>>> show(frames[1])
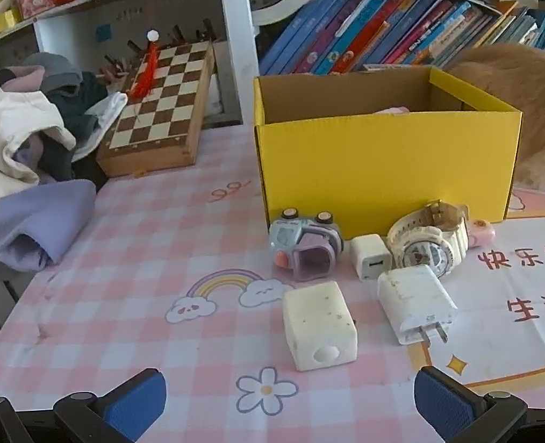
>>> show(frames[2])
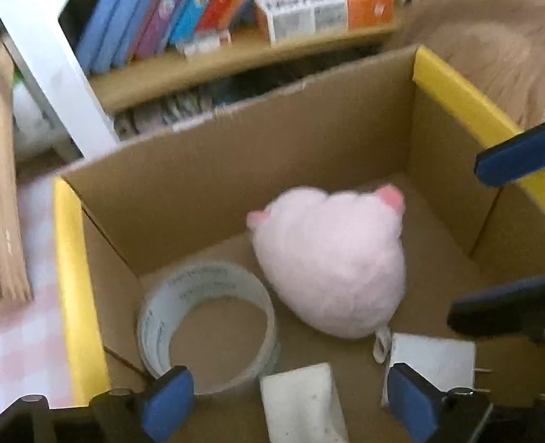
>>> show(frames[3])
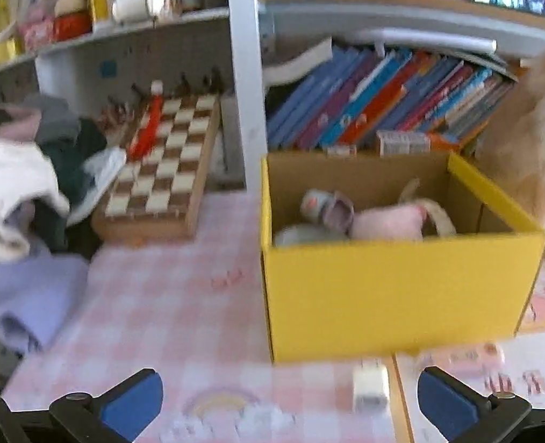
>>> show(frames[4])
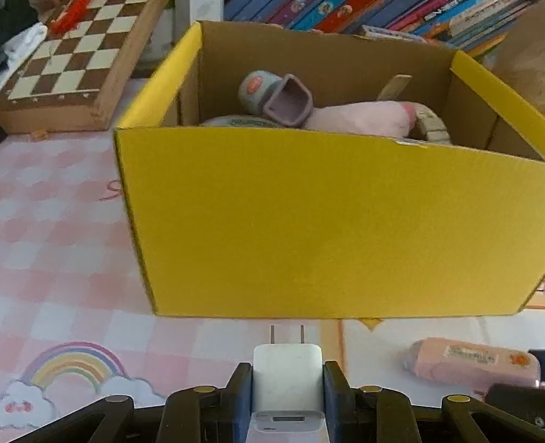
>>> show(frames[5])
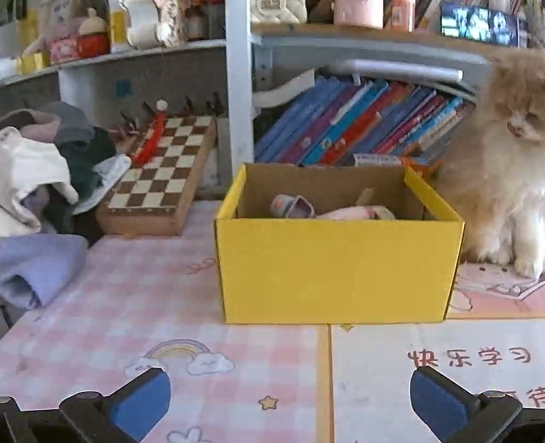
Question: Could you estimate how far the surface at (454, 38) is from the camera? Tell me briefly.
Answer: 62.4 centimeters or so.

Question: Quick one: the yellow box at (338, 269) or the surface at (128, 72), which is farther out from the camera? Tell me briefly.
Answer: The surface at (128, 72) is more distant.

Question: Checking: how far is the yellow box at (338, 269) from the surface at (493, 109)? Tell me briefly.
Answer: roughly 29.7 centimeters

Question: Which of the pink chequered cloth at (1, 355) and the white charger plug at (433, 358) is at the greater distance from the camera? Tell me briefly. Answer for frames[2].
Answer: I'd go with the pink chequered cloth.

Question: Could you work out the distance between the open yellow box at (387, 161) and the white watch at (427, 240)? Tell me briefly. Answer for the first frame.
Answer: 7.8 centimeters or so.

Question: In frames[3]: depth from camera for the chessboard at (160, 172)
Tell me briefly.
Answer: The chessboard at (160, 172) sits about 56.0 centimeters away.

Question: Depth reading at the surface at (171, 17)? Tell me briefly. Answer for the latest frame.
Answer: About 63.9 centimeters.

